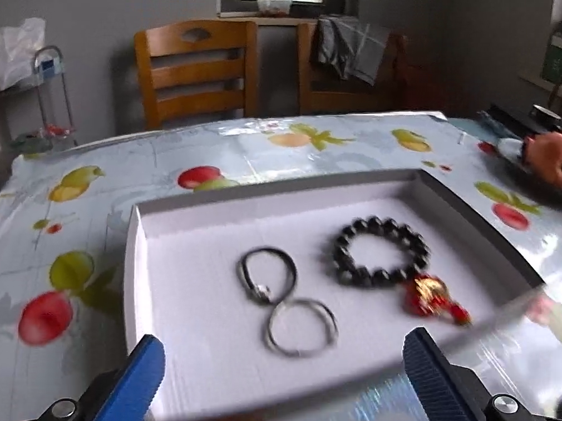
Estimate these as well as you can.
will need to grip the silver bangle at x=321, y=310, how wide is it About 1.9 in.
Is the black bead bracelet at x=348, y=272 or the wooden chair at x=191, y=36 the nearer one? The black bead bracelet.
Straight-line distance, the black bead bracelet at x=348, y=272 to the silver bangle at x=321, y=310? About 1.5 in.
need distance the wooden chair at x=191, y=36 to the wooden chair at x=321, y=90 About 19.3 in.
